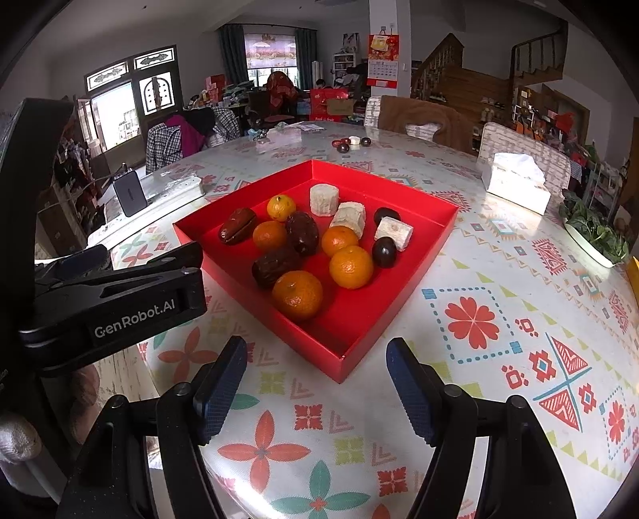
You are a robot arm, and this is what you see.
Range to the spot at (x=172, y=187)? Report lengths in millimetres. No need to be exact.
350

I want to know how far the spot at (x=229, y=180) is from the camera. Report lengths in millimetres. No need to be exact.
410

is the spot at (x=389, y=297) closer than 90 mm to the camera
No

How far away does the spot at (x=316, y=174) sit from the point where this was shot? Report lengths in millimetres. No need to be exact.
368

